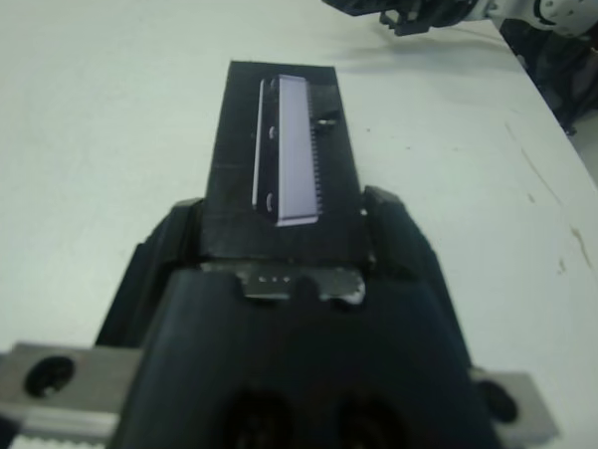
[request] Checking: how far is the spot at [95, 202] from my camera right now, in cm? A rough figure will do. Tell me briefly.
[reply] In camera coordinates, the spot at [95, 202] has a depth of 15 centimetres.
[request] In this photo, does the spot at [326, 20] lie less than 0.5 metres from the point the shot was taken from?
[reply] Yes.
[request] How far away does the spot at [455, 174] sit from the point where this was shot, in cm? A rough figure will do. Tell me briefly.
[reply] The spot at [455, 174] has a depth from the camera of 21 centimetres.
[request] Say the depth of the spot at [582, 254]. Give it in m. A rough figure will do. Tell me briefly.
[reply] Seen from the camera, the spot at [582, 254] lies at a depth of 0.19 metres.
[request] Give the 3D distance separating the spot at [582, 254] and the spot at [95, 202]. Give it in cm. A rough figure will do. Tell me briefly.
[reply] Taking depth into account, the spot at [582, 254] and the spot at [95, 202] are 30 centimetres apart.
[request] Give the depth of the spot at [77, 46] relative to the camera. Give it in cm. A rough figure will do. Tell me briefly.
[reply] From the viewpoint of this photo, the spot at [77, 46] is 22 centimetres away.
